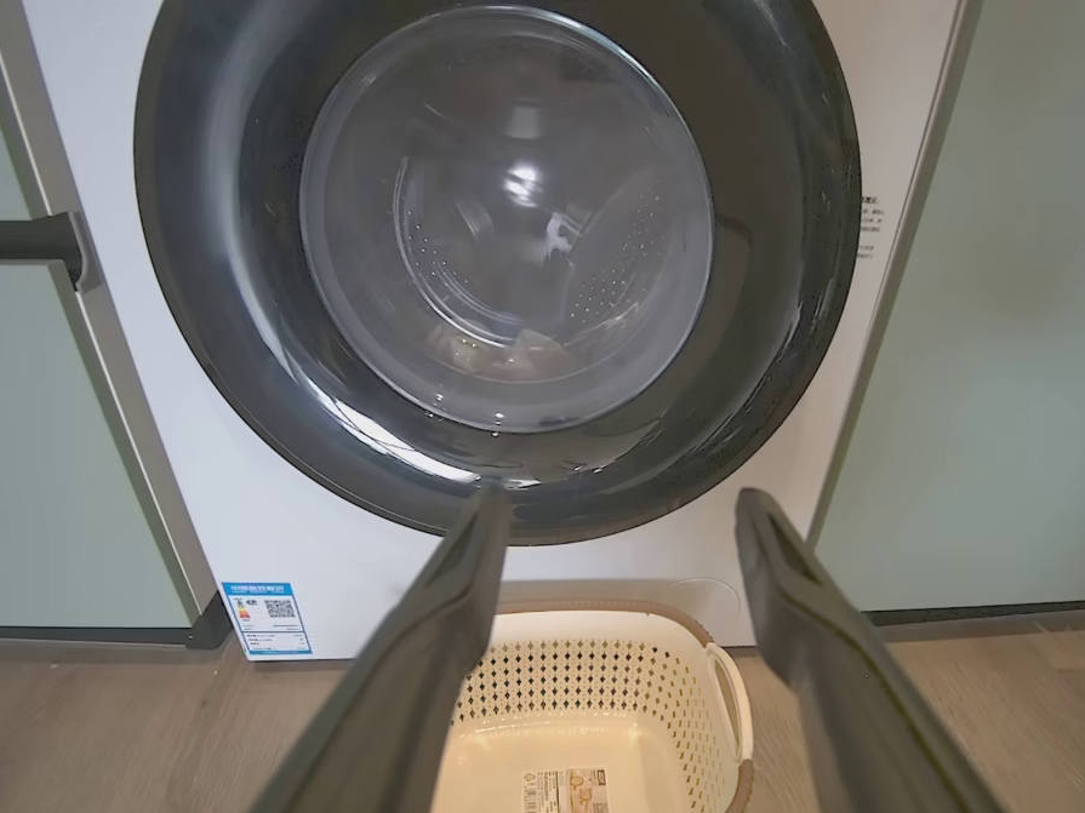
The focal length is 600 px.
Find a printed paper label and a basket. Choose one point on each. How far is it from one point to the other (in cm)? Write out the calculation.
Printed paper label: pixel (565, 803), depth ≈ 53.3 cm
Basket: pixel (598, 746), depth ≈ 58.1 cm
Gap in the image plane ≈ 3.8 cm
Depth gap = 58.1 - 53.3 = 4.8 cm
Distance = √(gap in the image plane² + depth gap²) = √(3.8² + 4.8²) = 6.1 cm
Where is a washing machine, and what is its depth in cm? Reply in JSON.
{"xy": [490, 228], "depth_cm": 44.2}
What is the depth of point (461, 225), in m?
0.440
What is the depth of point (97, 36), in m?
0.339
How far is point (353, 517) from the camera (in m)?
0.529
